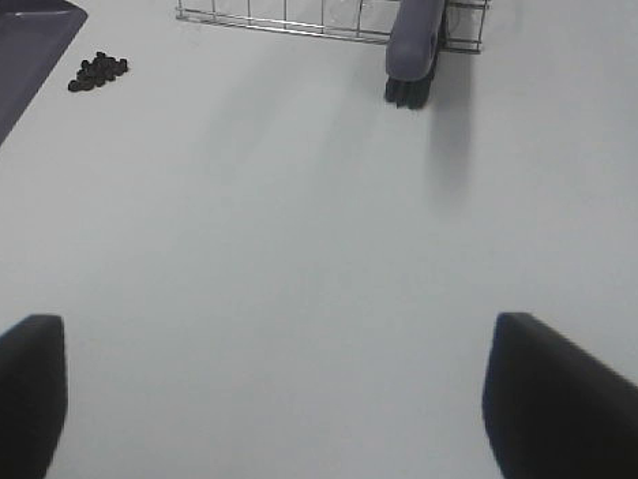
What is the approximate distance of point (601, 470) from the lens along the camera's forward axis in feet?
0.296

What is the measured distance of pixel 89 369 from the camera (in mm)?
406

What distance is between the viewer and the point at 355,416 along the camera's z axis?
15.48 inches

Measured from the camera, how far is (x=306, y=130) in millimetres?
550

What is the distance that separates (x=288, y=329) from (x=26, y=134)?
28.3 cm

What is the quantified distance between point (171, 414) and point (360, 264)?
6.14 inches

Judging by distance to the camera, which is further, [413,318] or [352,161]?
[352,161]

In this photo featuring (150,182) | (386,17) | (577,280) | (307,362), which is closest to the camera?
(307,362)

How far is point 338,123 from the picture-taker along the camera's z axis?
0.558 m

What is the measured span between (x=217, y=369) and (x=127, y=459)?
0.227 ft

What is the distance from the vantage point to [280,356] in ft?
1.362

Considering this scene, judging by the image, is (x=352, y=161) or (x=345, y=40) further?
(x=345, y=40)

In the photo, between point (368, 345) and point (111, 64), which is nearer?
point (368, 345)

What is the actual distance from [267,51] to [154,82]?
0.364 feet

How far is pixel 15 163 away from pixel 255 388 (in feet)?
0.892

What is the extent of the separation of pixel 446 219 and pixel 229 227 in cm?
15.4

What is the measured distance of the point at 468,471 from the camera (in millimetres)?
377

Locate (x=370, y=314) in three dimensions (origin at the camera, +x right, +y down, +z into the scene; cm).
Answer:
(3.2, 4.7, 43.7)

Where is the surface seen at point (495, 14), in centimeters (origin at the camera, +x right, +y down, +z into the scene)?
(17.3, -22.1, 66.9)

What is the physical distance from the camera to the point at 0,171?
511 millimetres

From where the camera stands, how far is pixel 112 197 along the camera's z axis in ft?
1.629

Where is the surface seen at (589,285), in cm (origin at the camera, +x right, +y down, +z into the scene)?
(17.2, 2.9, 45.6)

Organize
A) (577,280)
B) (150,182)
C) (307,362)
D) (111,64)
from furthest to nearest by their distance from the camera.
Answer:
(111,64)
(150,182)
(577,280)
(307,362)
